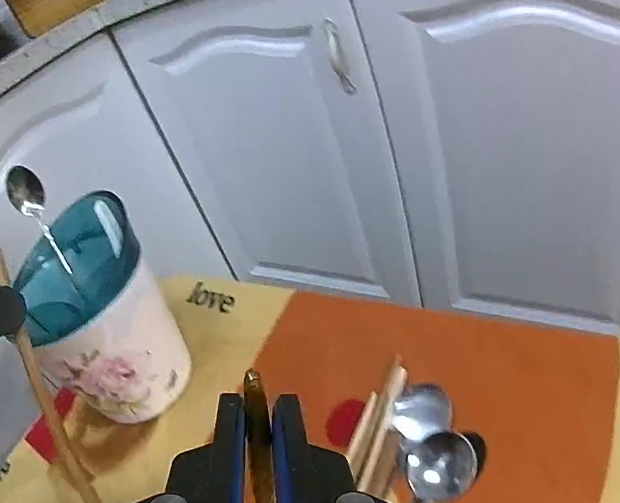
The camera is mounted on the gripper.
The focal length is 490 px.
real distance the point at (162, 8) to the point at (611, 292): 82.6 centimetres
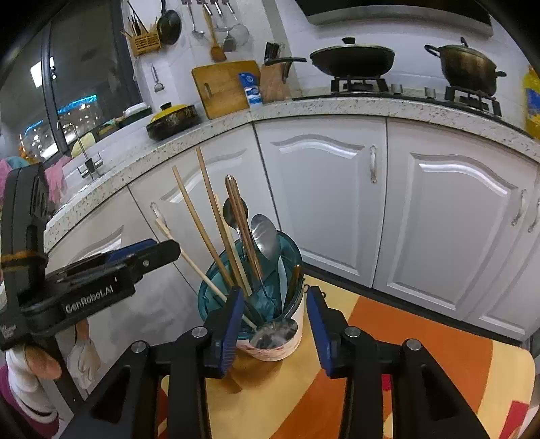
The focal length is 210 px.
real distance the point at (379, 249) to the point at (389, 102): 47.8 centimetres
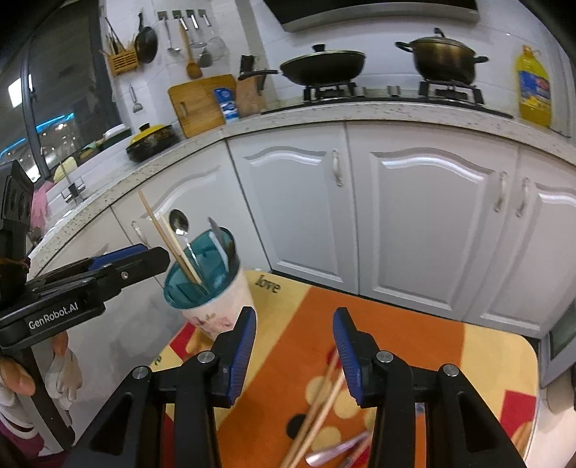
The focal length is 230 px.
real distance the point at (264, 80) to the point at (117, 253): 110.1 centimetres
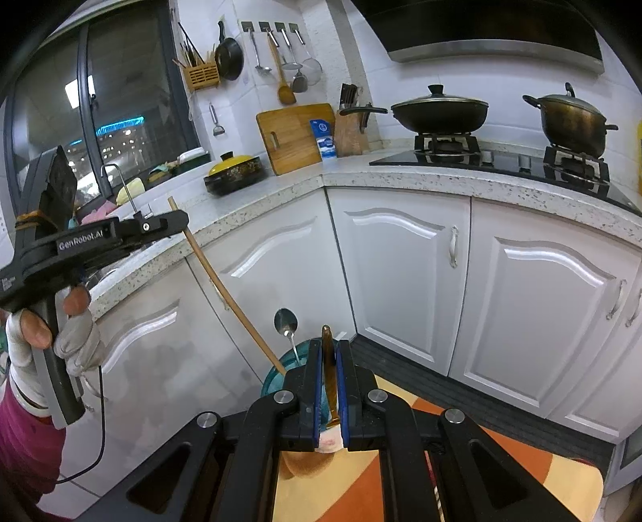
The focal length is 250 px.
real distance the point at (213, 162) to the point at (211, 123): 19.8 centimetres
